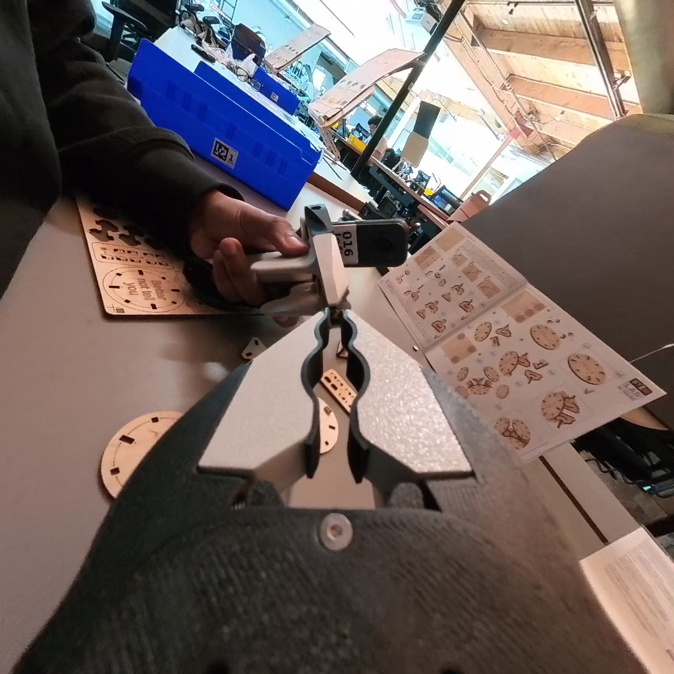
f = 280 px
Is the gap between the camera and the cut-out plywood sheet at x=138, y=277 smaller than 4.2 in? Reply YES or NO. NO.
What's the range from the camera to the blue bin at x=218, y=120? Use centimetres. About 44.3 cm.
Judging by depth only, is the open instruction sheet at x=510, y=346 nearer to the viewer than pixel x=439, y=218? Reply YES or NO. YES.
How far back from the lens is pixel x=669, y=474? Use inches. It's 60.2 in away.
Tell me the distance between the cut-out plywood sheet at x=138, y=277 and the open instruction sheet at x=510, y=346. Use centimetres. They're about 41.0 cm apart.
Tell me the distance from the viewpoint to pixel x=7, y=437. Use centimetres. That's 12.6 cm.
